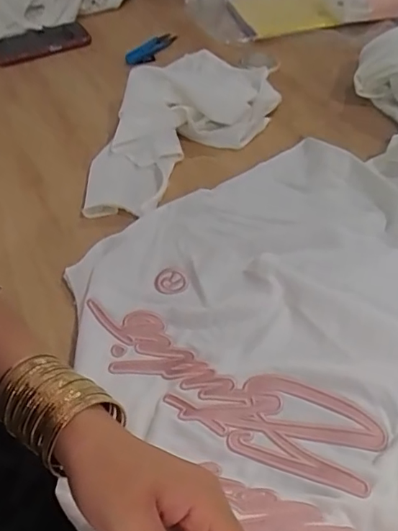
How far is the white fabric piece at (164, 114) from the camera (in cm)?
68.3
